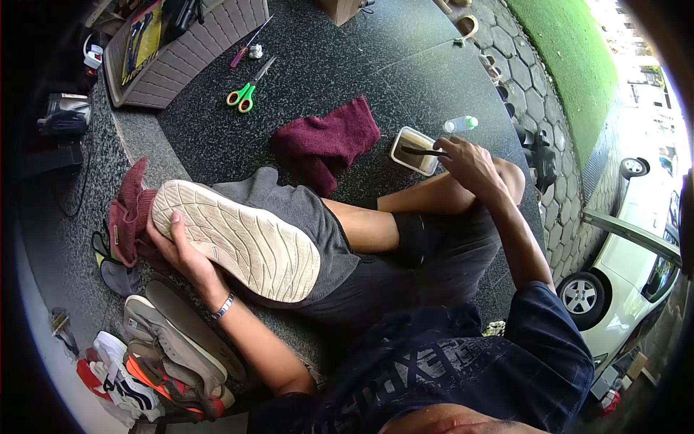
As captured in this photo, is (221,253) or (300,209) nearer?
(221,253)

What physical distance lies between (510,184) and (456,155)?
0.169 meters

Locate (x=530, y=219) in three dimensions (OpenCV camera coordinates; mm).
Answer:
(825, -17, 816)

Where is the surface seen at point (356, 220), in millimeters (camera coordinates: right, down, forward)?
(1, -5, 391)

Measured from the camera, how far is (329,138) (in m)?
0.427

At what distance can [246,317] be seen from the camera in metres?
0.293

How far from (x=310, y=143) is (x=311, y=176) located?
0.230ft

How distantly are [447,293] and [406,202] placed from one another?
19.9 centimetres

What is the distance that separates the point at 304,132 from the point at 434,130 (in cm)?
43.9

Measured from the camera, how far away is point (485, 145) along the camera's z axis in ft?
2.244

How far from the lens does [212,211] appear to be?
23.8 centimetres

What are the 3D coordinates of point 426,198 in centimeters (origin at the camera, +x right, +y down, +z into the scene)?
(14.0, -4.9, 42.4)

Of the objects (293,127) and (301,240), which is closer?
(301,240)

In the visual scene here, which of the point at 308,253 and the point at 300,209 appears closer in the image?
the point at 308,253

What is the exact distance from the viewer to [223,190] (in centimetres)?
30.1

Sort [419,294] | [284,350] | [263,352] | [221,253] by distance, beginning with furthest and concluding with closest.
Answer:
[419,294]
[284,350]
[263,352]
[221,253]

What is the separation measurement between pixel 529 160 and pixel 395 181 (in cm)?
81.1

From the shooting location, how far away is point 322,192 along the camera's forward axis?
18.34 inches

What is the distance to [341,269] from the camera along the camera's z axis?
366 mm

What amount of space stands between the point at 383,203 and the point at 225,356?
1.545ft

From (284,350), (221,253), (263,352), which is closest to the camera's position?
(221,253)

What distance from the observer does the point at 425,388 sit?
0.567 feet

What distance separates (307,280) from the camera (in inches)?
12.41
